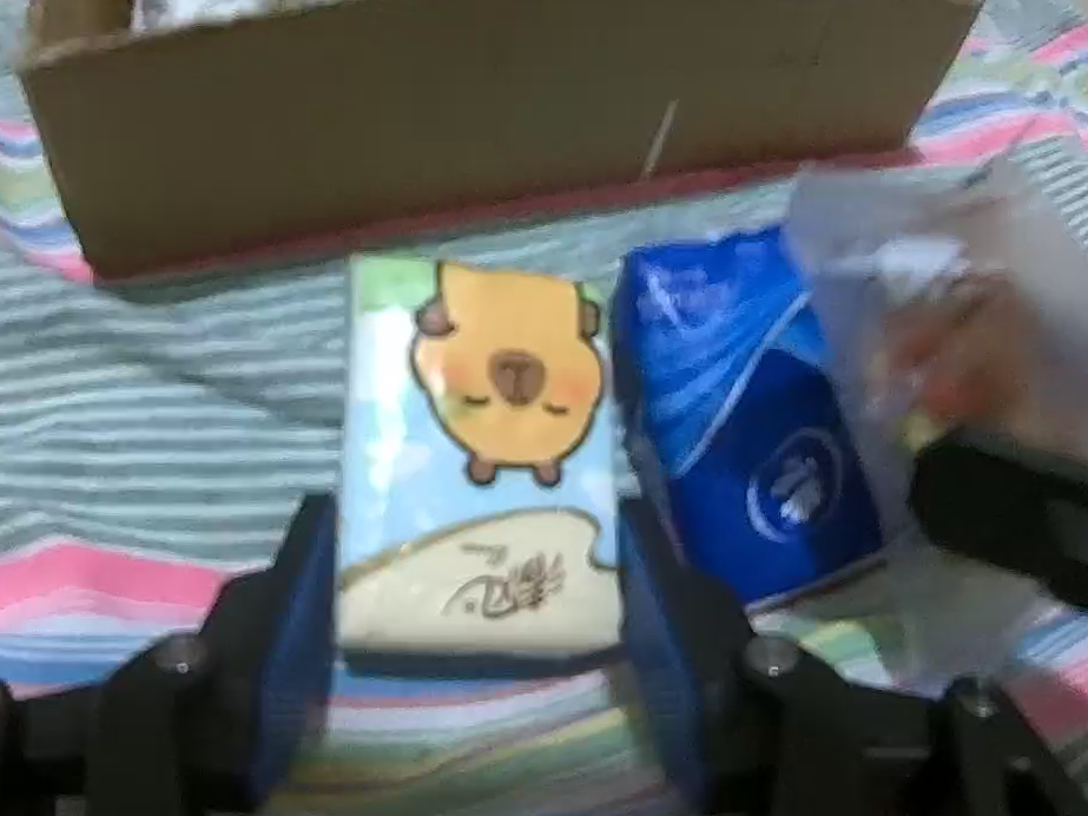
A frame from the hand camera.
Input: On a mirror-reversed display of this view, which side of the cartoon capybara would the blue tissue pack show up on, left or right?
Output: Left.
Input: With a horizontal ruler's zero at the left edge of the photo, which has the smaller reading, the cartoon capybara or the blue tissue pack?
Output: The cartoon capybara.
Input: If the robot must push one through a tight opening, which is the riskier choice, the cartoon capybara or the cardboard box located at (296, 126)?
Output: The cardboard box.
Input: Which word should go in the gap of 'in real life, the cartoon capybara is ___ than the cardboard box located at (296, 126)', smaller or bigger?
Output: Smaller.
